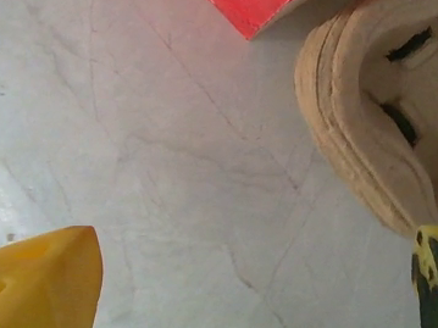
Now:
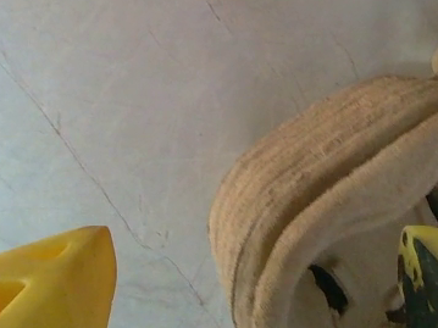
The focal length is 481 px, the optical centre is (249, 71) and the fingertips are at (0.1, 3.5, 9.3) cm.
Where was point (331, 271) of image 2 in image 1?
[397, 105]
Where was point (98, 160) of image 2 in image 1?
[201, 68]
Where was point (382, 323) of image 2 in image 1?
out of view
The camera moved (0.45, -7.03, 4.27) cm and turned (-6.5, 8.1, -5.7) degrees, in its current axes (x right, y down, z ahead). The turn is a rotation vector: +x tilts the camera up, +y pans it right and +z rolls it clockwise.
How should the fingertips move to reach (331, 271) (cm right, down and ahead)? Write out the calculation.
In image 1: (397, 105)
Lens distortion: small
With the camera's turn undone = (397, 105) rotated by (6.5, -8.1, 5.7) degrees = (324, 61)
Shift in y = 61 - 271 = -210 px
Pixels from centre = 61 - 71 = -10 px
Depth = (focal length · move down - pixels from centre · move ahead) / shift = (481 · (-7.03) - (-10) · 4.27) / (-210) = (-3381.43 - (-42.7)) / (-210) = -3338.73 / (-210) = 15.9 cm
Right of the camera = (x - centre x) · depth / focal length = (331 - 249) · 15.9 / 481 = 2.7 cm
Down from the camera = (y - centre y) · depth / focal length = (271 - 71) · 15.9 / 481 = 6.6 cm
From the fingertips = (right, down, depth) - fingertips = (2.7, 6.6, 15.9) - (0.1, 3.5, 9.3) = (2.6, 3.1, 6.6) cm
Between the fingers? no
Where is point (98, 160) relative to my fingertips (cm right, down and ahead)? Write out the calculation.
In image 1: (201, 68)
Lens distortion: small
With the camera's turn undone = (201, 68) rotated by (6.5, -8.1, 5.7) degrees = (134, 4)
Shift in y = 4 - 160 = -156 px
Pixels from centre = 4 - 71 = -67 px
Depth = (focal length · move down - pixels from centre · move ahead) / shift = (481 · (-7.03) - (-67) · 4.27) / (-156) = (-3381.43 - (-286.09)) / (-156) = -3095.34 / (-156) = 19.8 cm
Right of the camera = (x - centre x) · depth / focal length = (98 - 249) · 19.8 / 481 = -6.2 cm
Down from the camera = (y - centre y) · depth / focal length = (160 - 71) · 19.8 / 481 = 3.7 cm
From the fingertips = (right, down, depth) - fingertips = (-6.2, 3.7, 19.8) - (0.1, 3.5, 9.3) = (-6.3, 0.2, 10.5) cm
Between the fingers? no
